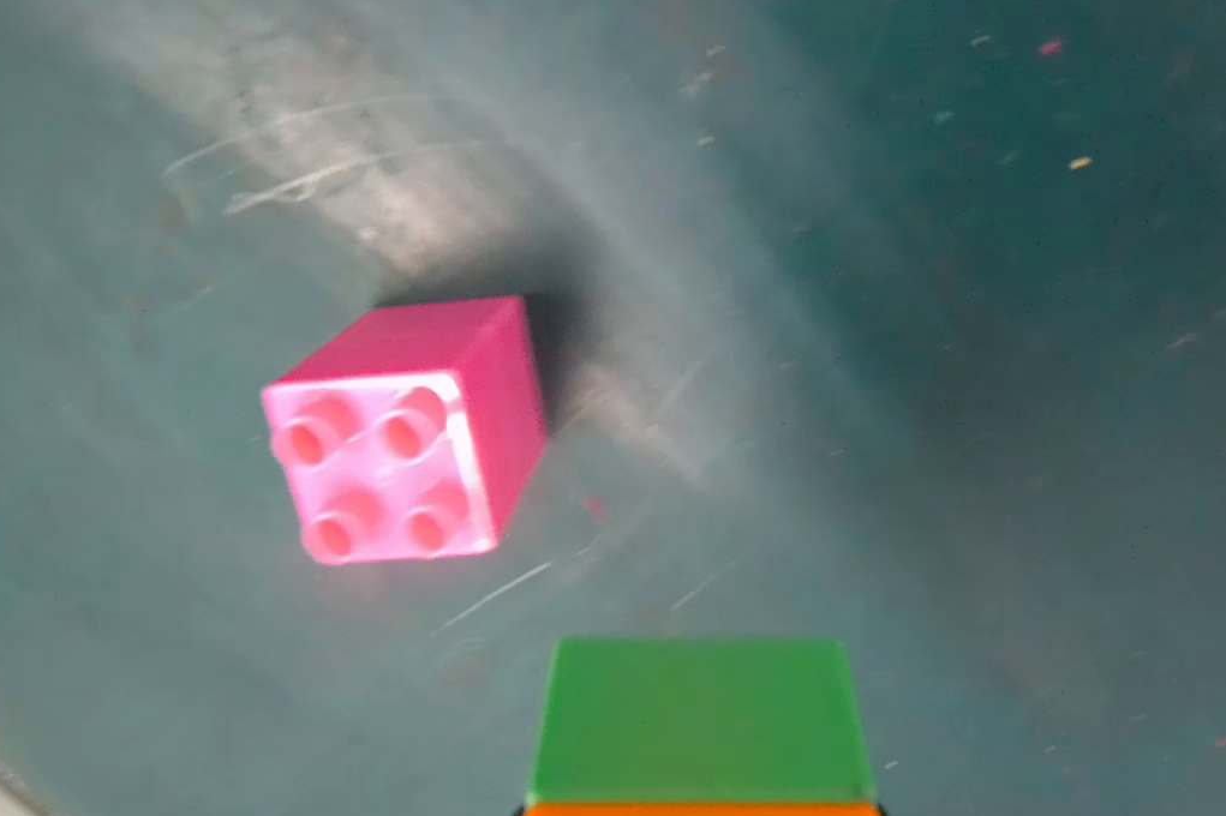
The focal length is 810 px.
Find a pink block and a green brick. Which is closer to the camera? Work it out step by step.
Pink block: at (406, 421), depth: about 12.9 cm
Green brick: at (677, 721), depth: about 8.3 cm
Comparison: 8.3 < 12.9
Closer: green brick
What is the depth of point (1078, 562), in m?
0.178
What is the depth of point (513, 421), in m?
0.152
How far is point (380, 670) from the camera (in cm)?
20.1
